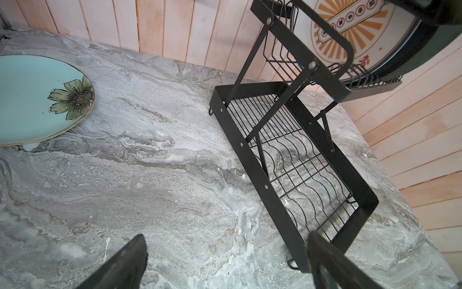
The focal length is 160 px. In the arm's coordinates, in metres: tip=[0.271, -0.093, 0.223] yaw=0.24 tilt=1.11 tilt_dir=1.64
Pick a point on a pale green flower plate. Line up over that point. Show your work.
Pale green flower plate: pixel (47, 92)
Spot straight below the gripper: (181, 262)
Offset right in the picture ~ -0.291 m
Offset up in the picture ~ 0.252 m
Picture right, in the arm's axes = (cos(yaw), sin(yaw)) = (cos(0.24), sin(0.24)) = (0.971, 0.238)
Picture up, in the arm's axes = (-sin(yaw), cos(yaw)) = (-0.238, 0.971)
Move = offset right * picture right + offset up * picture up = -0.291 * (0.971, 0.238) + 0.252 * (-0.238, 0.971) = (-0.343, 0.175) m
Goal = tip + move = (0.271, -0.093) + (-0.343, 0.175) = (-0.072, 0.082) m
Distance to move = sqrt((-0.343)**2 + 0.175**2) = 0.385 m
Lined up before moving (within 0.02 m)? 0.385 >= 0.02, so no
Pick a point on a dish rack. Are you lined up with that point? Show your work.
Dish rack: pixel (315, 193)
Spot straight below the gripper: (181, 262)
Offset right in the picture ~ 0.329 m
Offset up in the picture ~ 0.144 m
Picture right, in the arm's axes = (cos(yaw), sin(yaw)) = (cos(0.24), sin(0.24)) = (0.971, 0.238)
Picture up, in the arm's axes = (-sin(yaw), cos(yaw)) = (-0.238, 0.971)
Move = offset right * picture right + offset up * picture up = 0.329 * (0.971, 0.238) + 0.144 * (-0.238, 0.971) = (0.285, 0.218) m
Goal = tip + move = (0.271, -0.093) + (0.285, 0.218) = (0.556, 0.125) m
Distance to move = sqrt(0.285**2 + 0.218**2) = 0.359 m
Lined up (within 0.02 m)? 0.359 >= 0.02, so no
